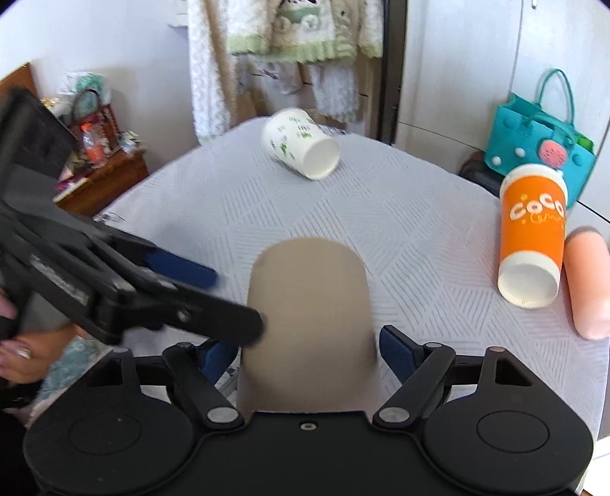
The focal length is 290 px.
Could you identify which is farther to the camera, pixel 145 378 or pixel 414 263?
pixel 414 263

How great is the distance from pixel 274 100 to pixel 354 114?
524mm

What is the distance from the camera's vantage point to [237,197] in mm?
317

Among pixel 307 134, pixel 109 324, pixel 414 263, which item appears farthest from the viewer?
pixel 307 134

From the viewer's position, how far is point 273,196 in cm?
31.2

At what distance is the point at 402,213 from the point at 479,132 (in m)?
0.731

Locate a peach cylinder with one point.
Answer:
(588, 279)

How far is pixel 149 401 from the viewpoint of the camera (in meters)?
0.054

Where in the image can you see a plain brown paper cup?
(310,318)

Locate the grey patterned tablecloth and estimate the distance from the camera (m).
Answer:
(401,236), 0.265 m

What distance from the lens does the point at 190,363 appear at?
0.079 m

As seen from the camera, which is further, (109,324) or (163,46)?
(163,46)

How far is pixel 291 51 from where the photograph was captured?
2.039 ft

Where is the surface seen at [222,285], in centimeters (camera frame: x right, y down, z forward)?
(-6.9, 3.1, 23.2)

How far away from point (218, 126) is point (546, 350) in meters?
1.009

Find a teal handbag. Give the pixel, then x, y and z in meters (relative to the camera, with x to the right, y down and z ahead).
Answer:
(537, 143), at (0.566, -0.269, 0.503)

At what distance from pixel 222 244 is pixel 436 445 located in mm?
249

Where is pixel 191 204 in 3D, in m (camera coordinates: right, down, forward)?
(-0.129, -0.051, 0.313)

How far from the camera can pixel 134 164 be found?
895mm

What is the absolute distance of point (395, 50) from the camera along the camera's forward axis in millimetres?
762

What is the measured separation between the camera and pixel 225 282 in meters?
0.235
